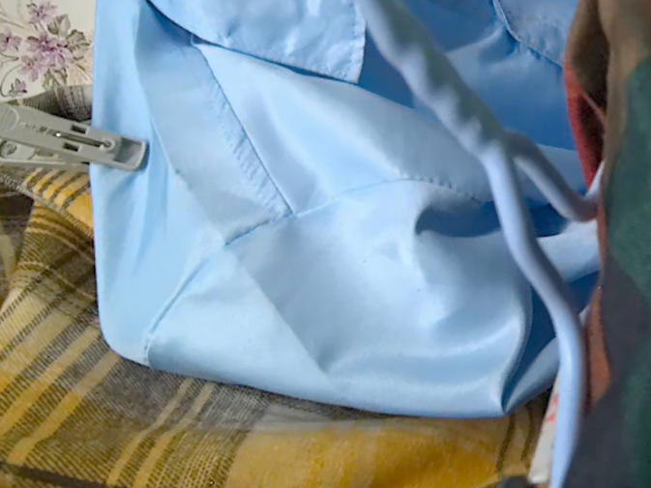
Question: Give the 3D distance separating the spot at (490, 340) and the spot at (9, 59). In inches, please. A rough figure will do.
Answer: around 24 in

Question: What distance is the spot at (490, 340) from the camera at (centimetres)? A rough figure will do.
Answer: around 24 cm

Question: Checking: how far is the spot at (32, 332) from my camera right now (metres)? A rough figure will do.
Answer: around 0.28 m

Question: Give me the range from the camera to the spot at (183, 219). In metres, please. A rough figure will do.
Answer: around 0.27 m

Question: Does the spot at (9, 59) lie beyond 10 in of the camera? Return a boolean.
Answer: true

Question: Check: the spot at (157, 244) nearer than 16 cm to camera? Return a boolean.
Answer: false

